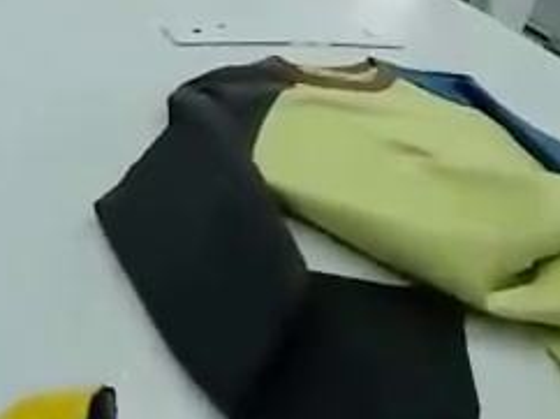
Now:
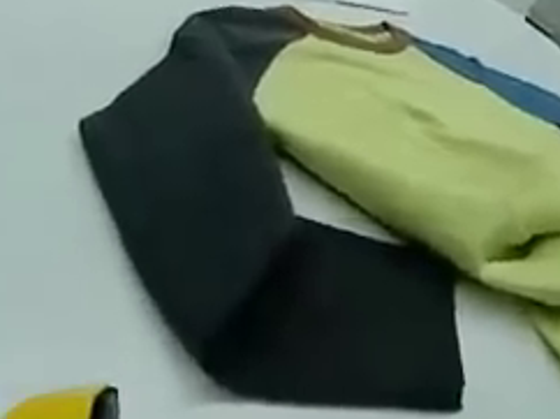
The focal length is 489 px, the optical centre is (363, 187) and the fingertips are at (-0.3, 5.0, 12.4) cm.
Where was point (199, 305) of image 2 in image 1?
[220, 364]
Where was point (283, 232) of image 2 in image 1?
[297, 288]
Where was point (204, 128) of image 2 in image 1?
[212, 196]
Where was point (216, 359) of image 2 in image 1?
[242, 413]
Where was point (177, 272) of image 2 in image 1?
[199, 336]
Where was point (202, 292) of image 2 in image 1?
[223, 352]
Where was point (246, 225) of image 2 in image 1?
[261, 286]
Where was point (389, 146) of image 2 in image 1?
[386, 188]
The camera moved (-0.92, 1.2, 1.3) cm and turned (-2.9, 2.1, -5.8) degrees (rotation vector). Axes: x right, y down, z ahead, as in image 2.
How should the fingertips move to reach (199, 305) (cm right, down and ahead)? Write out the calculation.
In image 1: (220, 364)
Lens distortion: too large to triangulate
Depth ≈ 16.0 cm
Right of the camera ≈ -5.7 cm
Down from the camera ≈ 4.1 cm
Offset = (right, down, depth) - fingertips = (-5.7, 4.1, 16.0) - (-0.3, 5.0, 12.4) = (-5.4, -0.9, 3.6) cm
Between the fingers? no
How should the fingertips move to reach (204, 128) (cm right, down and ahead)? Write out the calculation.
In image 1: (212, 196)
Lens distortion: too large to triangulate
Depth ≈ 23.9 cm
Right of the camera ≈ -8.1 cm
Down from the camera ≈ -3.0 cm
Offset = (right, down, depth) - fingertips = (-8.1, -3.0, 23.9) - (-0.3, 5.0, 12.4) = (-7.8, -8.0, 11.5) cm
Between the fingers? no
